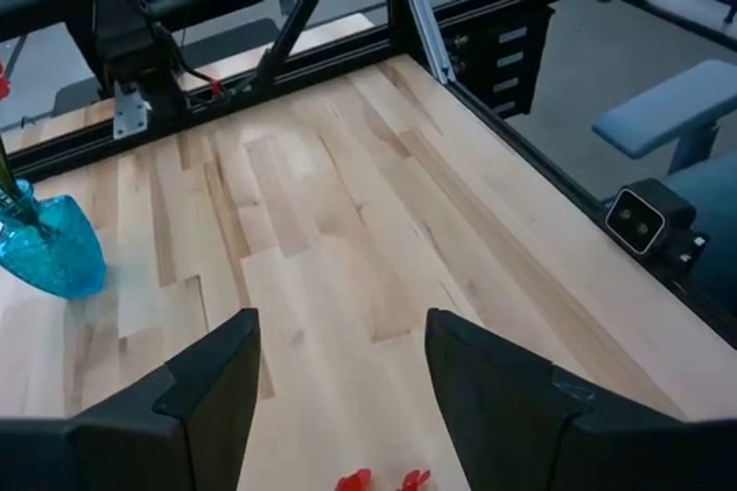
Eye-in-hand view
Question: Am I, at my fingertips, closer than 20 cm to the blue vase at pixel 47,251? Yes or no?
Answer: no

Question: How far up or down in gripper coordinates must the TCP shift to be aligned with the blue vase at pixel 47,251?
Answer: 8.7 cm down

